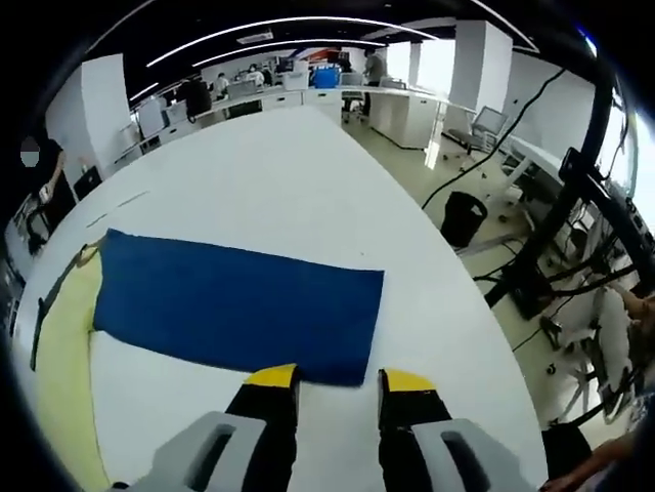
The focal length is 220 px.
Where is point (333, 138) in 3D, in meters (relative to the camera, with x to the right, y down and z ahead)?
(-0.004, -0.275, 0.410)

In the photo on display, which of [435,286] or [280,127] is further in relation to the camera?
[280,127]

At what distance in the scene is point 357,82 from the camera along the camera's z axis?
2.53 meters

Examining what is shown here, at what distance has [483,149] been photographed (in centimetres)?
180.0

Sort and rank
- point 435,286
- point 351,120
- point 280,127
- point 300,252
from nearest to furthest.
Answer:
1. point 435,286
2. point 300,252
3. point 280,127
4. point 351,120

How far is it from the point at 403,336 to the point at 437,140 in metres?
3.73

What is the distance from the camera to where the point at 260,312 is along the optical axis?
0.503ft

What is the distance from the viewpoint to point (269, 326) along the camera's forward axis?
0.480 ft

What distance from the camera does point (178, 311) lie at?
0.15 metres

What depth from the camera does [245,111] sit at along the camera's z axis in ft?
7.71

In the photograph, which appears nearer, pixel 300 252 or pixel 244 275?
pixel 244 275

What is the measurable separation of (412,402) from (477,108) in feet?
13.24

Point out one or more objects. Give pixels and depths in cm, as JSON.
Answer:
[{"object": "black bin", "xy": [463, 217], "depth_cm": 113.4}, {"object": "blue sleeve", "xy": [230, 308], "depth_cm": 15.5}]

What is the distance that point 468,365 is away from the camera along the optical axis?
4.93 inches

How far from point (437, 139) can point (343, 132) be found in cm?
339.4

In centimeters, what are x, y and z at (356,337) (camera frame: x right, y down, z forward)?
(1.5, 4.8, 14.1)

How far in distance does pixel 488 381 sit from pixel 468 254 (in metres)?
1.39

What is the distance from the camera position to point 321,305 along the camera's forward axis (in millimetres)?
157
